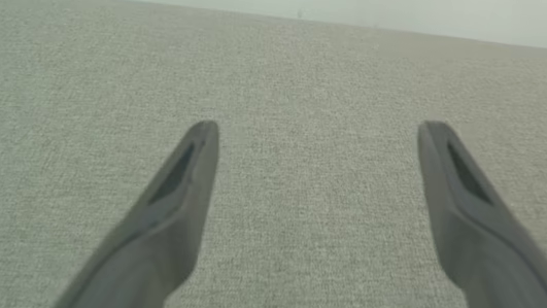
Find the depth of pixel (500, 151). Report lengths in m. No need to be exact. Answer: The camera is 0.30 meters from pixel (500, 151).
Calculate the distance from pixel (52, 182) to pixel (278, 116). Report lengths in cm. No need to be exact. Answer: I'd say 12 centimeters.
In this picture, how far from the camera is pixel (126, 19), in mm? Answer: The camera is 384 millimeters from pixel (126, 19).
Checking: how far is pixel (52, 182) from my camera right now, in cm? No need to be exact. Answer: 24 centimeters.
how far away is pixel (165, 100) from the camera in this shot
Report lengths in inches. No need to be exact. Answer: I'd estimate 12 inches.
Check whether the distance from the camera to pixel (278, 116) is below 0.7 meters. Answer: yes
